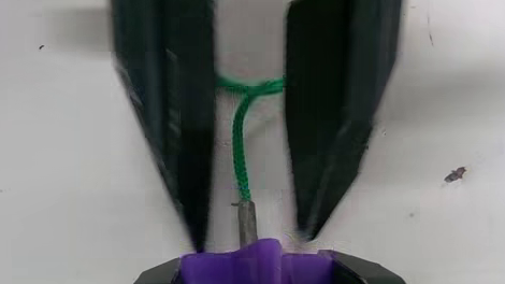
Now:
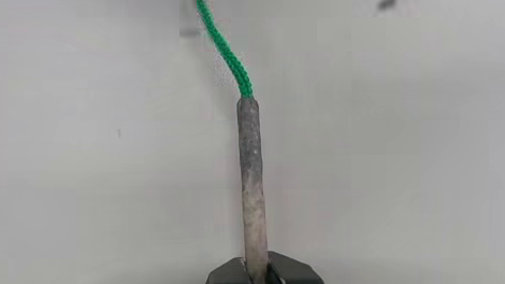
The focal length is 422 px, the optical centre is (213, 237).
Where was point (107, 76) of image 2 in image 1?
[155, 245]
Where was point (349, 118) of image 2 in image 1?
out of view
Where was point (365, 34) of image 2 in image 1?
[431, 211]
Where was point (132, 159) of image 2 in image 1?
out of view
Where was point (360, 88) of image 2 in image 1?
[422, 274]
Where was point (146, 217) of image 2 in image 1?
out of view
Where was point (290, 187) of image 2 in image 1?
out of view
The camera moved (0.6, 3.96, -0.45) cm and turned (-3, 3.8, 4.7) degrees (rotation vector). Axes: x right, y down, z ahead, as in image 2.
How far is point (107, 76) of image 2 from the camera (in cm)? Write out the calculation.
Match in image 1: (155, 245)
Lens distortion: small
With the camera's turn undone = (155, 245) rotated by (3, -3.8, -4.7) degrees = (126, 229)
Shift in y = 229 − 76 = 153 px
Pixels from centre = 229 − 237 = -8 px
Depth = (focal length × move down − pixels from centre × move ahead) / shift = (422 × 3.96 − (-8) × (-0.45)) / 153 = (1671.12 − 3.6) / 153 = 1667.52 / 153 = 10.9 cm
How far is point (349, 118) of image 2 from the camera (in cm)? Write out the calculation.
Match in image 1: out of view, so can't triangulate
Depth ≈ 11.0 cm
